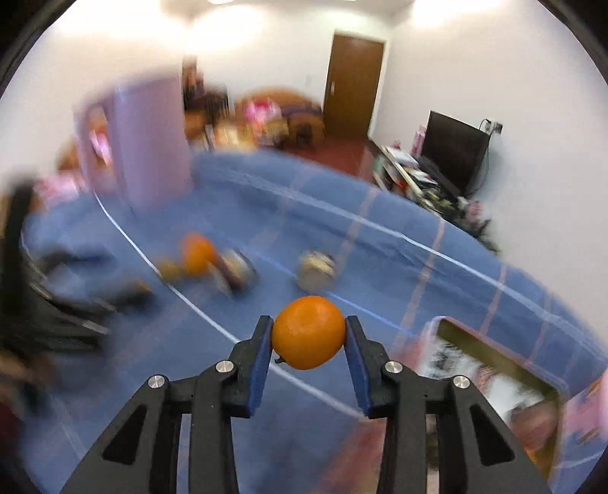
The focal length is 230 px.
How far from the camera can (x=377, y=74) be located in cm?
293.1

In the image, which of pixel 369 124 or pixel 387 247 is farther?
pixel 369 124

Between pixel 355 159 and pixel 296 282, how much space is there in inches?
127.47

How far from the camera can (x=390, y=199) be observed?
0.861ft

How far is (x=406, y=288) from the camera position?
0.230 metres

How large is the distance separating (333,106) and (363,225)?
13.594 feet

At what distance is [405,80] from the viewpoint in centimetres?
217.1

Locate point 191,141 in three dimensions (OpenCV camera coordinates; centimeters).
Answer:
(-146.2, -153.8, 243.0)

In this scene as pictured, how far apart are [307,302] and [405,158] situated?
6.874 feet

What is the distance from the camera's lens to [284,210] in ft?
0.953

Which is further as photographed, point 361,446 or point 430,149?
point 430,149

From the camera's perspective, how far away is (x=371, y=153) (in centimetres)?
344.4

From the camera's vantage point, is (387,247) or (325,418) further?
(387,247)

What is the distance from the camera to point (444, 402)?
61mm

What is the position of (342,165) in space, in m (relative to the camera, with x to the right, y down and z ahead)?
(0.465, -1.225, 2.774)

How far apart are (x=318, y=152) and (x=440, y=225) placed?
3.196 m

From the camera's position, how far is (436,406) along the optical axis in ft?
0.203

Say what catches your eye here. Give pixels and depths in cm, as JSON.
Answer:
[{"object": "pink box", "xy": [490, 364], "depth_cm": 15.9}]
